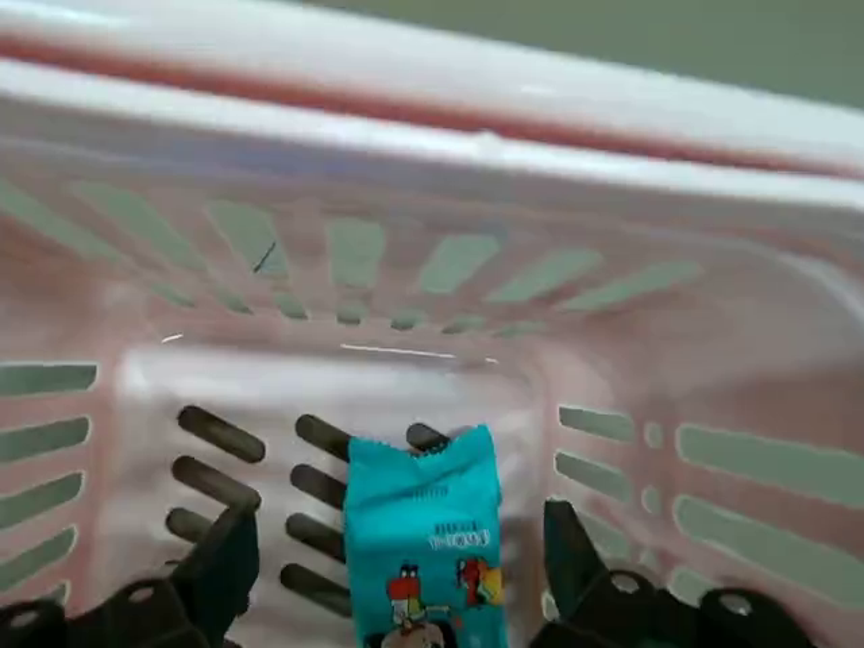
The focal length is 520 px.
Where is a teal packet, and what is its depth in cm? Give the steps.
Position in the image: (423, 537)
Opposite edges: (345, 543), (500, 535)
Span in pixels = √((500 − 345)² + (543 − 535)²) = 155 px
Real span ≈ 5.0 cm
Depth = focal length × real span / span in pixels = 520 × 5.0 / 155 = 16.8 cm
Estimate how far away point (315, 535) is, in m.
0.192
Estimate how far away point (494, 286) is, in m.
0.111
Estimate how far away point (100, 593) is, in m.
0.177
